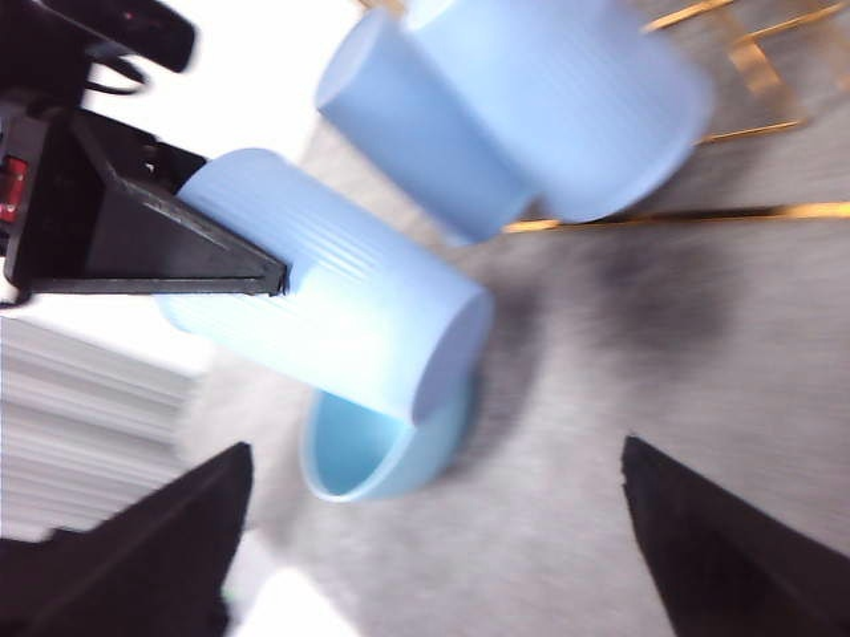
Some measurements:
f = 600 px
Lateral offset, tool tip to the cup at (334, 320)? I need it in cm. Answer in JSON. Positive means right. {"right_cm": -3.5}
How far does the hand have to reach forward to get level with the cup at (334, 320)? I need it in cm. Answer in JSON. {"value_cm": 8.5}
